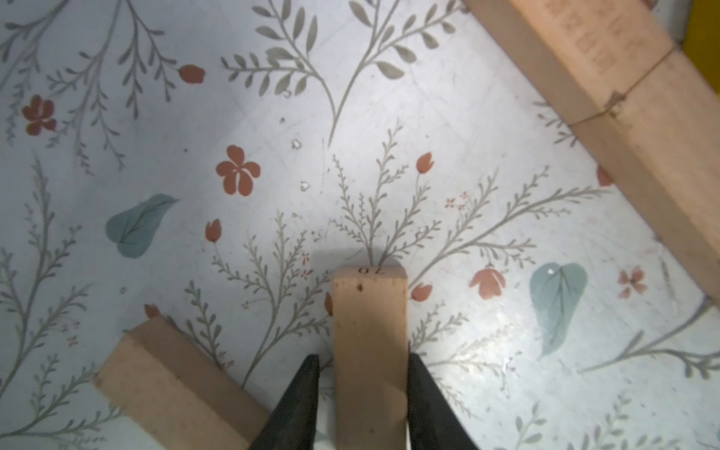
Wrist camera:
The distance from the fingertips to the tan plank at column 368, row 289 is 0.036 m.
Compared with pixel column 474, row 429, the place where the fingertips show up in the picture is higher.
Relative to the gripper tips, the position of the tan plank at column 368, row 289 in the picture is higher.
